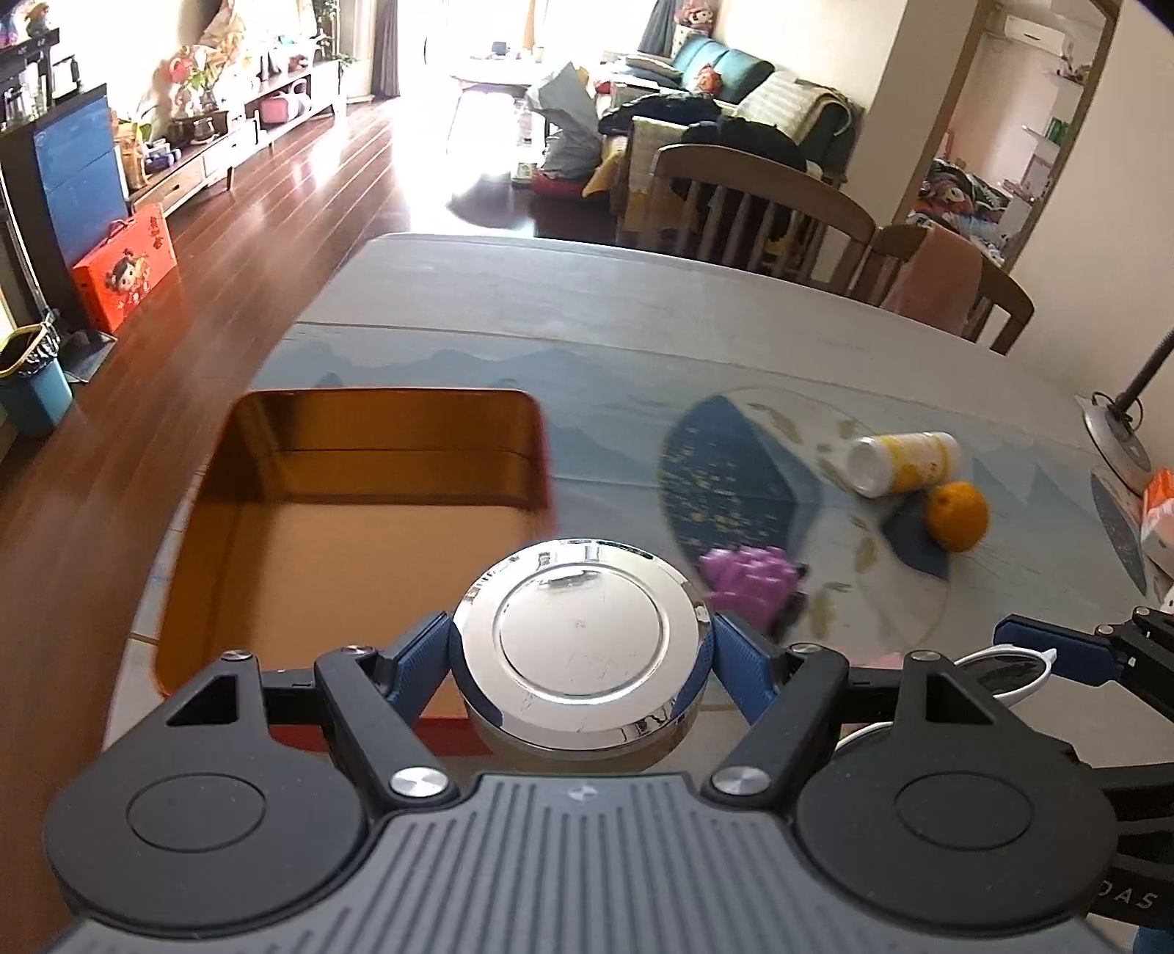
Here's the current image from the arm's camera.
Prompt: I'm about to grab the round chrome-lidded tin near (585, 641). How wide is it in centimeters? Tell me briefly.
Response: The round chrome-lidded tin near (585, 641) is roughly 6.2 cm across.

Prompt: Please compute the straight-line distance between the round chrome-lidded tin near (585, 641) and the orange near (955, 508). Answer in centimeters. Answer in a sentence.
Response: The estimated distance from the orange near (955, 508) to the round chrome-lidded tin near (585, 641) is 34.0 cm.

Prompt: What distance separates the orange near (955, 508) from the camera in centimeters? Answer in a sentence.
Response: The distance from the camera to the orange near (955, 508) is 33.3 cm.

